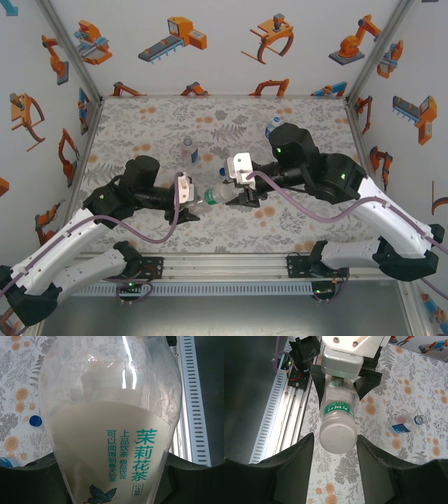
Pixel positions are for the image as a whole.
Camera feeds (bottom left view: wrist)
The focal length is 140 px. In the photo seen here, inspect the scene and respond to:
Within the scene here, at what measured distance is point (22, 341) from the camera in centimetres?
46.2

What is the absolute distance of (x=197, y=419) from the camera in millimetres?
353

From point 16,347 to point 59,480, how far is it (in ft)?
1.801

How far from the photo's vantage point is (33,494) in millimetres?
58

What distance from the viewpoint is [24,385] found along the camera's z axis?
0.425 metres

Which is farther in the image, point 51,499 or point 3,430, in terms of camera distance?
point 3,430

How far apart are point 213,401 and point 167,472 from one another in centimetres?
37.6

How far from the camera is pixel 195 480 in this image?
4.7 cm

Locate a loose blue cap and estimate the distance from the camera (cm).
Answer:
[34,420], 38.7 cm

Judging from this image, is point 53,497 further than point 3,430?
No

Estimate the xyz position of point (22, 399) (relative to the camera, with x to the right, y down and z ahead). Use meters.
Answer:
(-0.266, -0.062, 0.415)

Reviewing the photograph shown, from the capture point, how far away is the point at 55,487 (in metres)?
0.073

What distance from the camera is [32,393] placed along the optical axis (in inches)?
16.36

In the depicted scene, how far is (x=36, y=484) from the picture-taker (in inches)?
2.22

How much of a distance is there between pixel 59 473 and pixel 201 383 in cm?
41.5

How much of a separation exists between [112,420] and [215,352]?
0.481m

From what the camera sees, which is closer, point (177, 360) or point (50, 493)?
point (50, 493)

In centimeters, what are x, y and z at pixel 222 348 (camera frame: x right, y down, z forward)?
(30.1, -19.5, 38.5)
